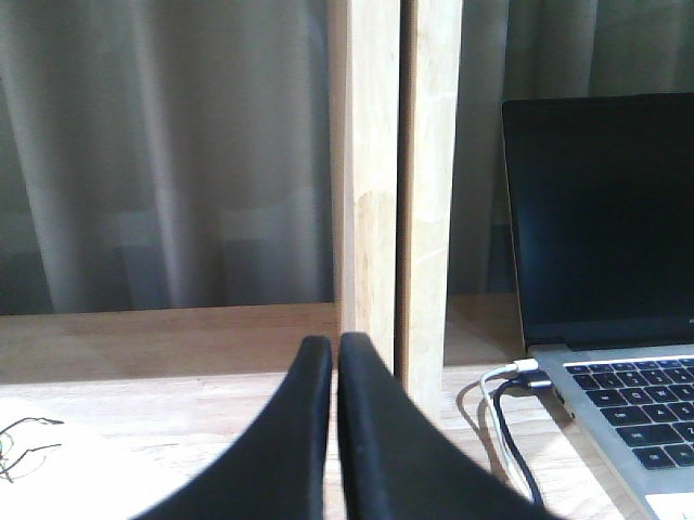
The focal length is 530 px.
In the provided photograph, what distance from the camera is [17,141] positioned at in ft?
1.811

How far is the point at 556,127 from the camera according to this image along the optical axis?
47.4 cm

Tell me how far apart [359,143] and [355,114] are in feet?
0.038

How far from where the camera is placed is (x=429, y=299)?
9.58 inches

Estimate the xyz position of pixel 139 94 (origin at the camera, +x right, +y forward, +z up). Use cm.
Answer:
(-20.2, 55.9, 14.8)

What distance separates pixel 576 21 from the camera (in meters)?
0.559

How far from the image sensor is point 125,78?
1.809ft

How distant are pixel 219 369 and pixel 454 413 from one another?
0.195 meters

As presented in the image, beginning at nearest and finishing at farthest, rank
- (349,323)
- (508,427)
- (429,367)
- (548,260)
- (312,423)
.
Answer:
1. (312,423)
2. (429,367)
3. (349,323)
4. (508,427)
5. (548,260)

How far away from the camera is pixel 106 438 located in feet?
1.243

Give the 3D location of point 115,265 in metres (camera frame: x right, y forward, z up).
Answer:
(-0.248, 0.611, -0.032)

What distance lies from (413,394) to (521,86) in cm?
42.6

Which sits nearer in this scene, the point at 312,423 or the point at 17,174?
the point at 312,423

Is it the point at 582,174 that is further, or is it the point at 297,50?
the point at 297,50

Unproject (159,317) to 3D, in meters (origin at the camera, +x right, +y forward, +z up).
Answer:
(-0.178, 0.551, -0.082)

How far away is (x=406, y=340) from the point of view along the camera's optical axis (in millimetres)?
254

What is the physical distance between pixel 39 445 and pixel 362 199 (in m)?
0.304

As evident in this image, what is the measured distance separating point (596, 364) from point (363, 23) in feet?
1.141

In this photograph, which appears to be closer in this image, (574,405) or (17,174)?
(574,405)

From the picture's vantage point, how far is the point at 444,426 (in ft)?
1.258

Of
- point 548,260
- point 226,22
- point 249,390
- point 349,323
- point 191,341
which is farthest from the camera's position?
point 226,22

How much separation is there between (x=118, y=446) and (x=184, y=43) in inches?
14.94

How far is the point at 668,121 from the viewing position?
1.566 ft
